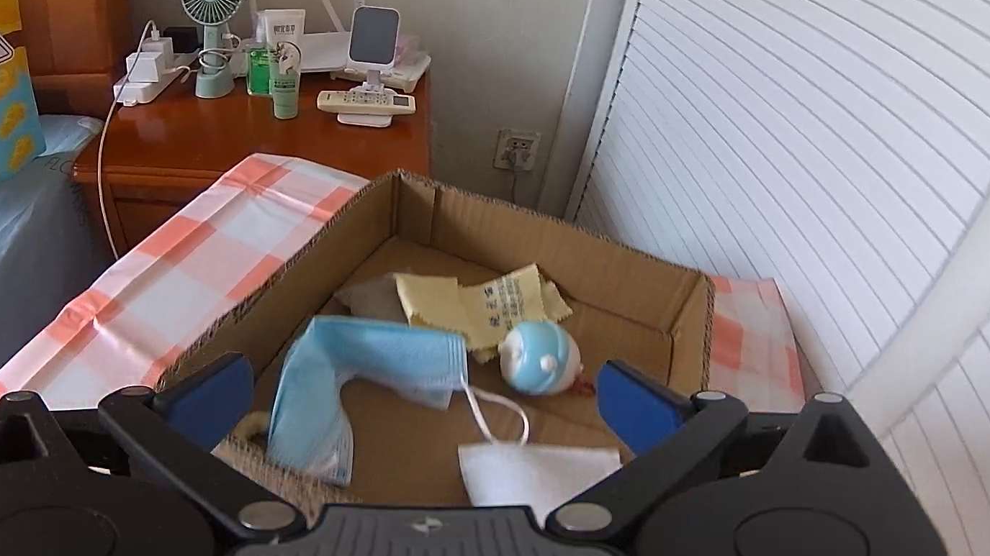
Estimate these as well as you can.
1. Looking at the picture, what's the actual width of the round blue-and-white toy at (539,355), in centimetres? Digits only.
4.8
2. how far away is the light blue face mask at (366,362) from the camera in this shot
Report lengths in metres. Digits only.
0.295
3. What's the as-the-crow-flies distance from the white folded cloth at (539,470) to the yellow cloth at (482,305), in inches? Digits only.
5.8
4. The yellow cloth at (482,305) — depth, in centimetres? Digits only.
37.7
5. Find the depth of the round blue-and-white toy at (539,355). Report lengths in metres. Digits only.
0.299
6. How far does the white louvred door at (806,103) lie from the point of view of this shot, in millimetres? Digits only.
409
